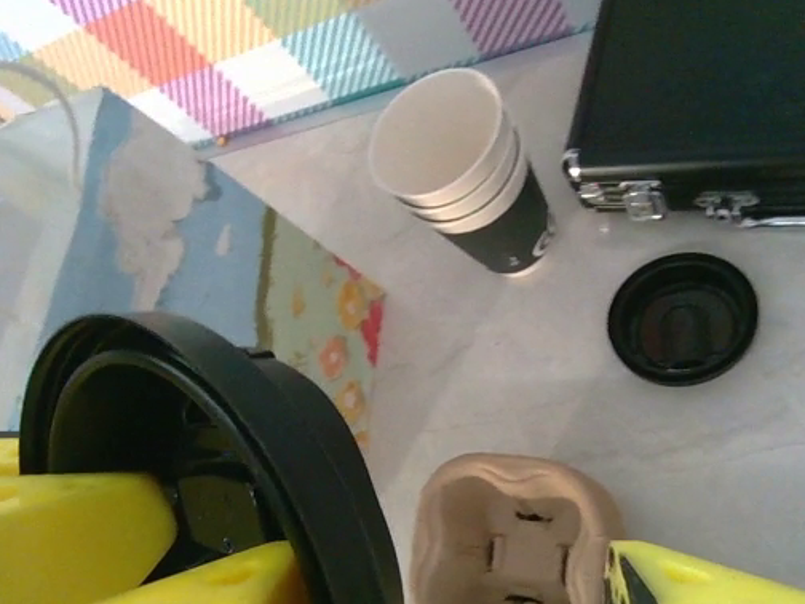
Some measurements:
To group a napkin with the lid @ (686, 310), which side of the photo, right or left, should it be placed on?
right

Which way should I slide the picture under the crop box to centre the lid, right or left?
left

